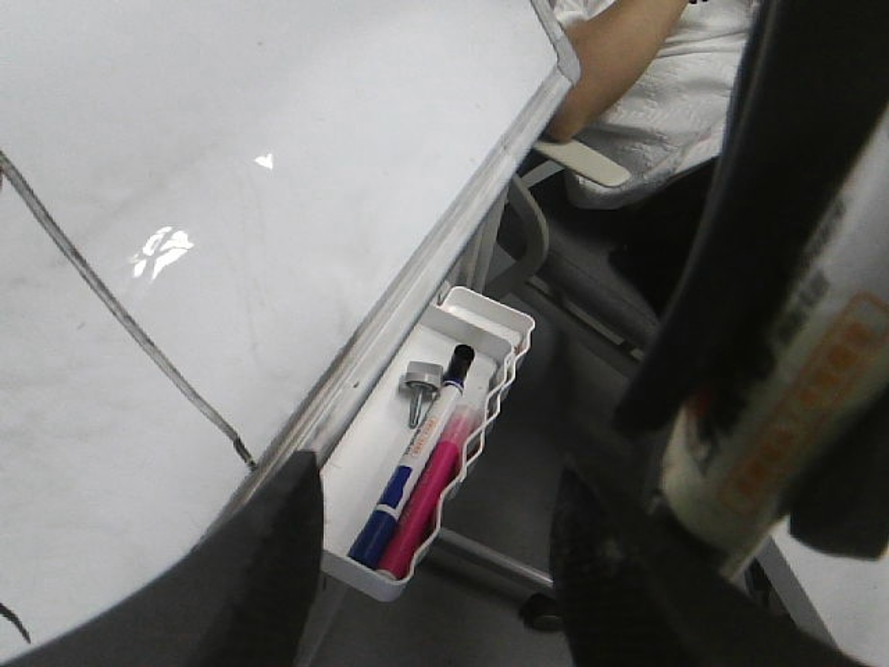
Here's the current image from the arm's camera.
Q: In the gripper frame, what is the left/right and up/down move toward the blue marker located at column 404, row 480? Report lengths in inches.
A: 0.8in left; 6.9in down.
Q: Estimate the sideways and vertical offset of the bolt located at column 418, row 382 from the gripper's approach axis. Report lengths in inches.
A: 0.5in left; 5.6in down.
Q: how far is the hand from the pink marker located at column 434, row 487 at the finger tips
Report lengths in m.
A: 0.314m.
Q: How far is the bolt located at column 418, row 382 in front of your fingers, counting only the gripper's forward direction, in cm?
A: 32.6cm.
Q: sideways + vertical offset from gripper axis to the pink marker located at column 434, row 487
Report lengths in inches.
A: 0.1in left; 7.1in down.
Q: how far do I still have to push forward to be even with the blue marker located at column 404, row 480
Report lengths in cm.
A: 25.8cm.
